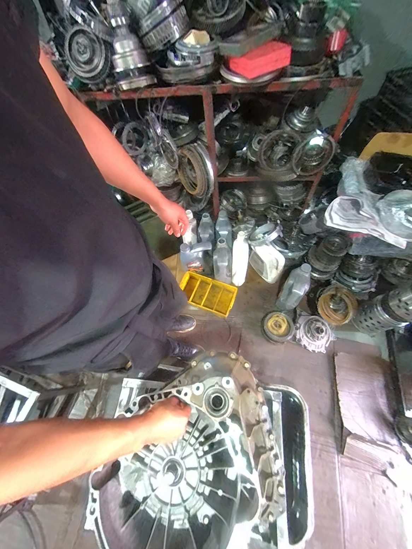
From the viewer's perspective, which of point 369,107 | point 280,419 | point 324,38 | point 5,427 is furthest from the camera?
point 369,107

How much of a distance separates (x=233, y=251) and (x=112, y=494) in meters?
1.079

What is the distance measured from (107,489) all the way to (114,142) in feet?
2.523

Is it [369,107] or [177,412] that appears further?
[369,107]

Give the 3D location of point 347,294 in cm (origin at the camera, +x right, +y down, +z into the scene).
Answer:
(77.9, 10.8, 113.4)

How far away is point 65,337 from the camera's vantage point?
11.05 inches

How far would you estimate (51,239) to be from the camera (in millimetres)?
209

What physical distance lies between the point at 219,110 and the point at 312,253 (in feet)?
2.851

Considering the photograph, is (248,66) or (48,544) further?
(48,544)

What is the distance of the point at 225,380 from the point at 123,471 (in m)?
0.345

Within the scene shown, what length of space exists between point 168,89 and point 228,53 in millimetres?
265

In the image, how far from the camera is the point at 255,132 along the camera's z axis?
1.094 meters

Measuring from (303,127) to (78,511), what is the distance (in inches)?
79.07

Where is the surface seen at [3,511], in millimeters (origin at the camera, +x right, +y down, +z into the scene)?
(-815, 951, 828)

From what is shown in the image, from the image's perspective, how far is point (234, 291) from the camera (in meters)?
1.276

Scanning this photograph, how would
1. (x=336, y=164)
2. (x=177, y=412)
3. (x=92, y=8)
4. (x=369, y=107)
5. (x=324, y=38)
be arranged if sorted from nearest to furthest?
1. (x=177, y=412)
2. (x=92, y=8)
3. (x=324, y=38)
4. (x=369, y=107)
5. (x=336, y=164)

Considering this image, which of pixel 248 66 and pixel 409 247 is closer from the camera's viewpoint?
pixel 248 66

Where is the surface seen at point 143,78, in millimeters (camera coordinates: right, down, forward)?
(-261, -820, 865)

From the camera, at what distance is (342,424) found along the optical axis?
3.371 ft

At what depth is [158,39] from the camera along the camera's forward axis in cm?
82.1

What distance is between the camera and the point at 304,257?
1.234 metres

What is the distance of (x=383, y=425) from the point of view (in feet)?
3.410

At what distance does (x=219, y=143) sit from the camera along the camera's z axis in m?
1.127
